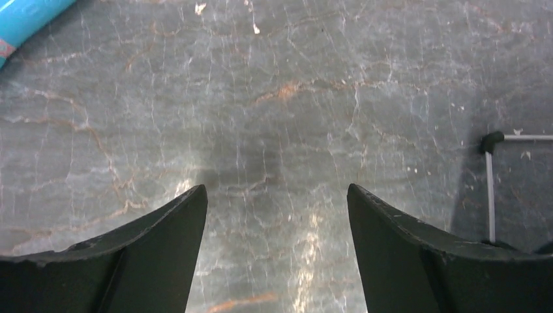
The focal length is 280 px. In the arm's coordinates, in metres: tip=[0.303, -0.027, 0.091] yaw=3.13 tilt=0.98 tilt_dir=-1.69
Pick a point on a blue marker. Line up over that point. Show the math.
Blue marker: pixel (25, 14)
Going straight down, the gripper lands at: (262, 189)
Gap right in the picture ≈ -0.155 m
Gap up in the picture ≈ 0.113 m
Picture right, in the arm's axes = (cos(yaw), sin(yaw)) = (cos(3.13), sin(3.13)) = (-1.000, 0.012)
Picture up, in the arm's axes = (-sin(yaw), cos(yaw)) = (-0.012, -1.000)
Move = gap right * picture right + gap up * picture up = -0.155 * (-1.000, 0.012) + 0.113 * (-0.012, -1.000) = (0.154, -0.115) m
Goal = tip + move = (0.303, -0.027) + (0.154, -0.115) = (0.457, -0.142) m
Distance to move = sqrt(0.154^2 + (-0.115)^2) = 0.192 m
Already lined up (within 0.02 m)? 0.192 >= 0.02, so no
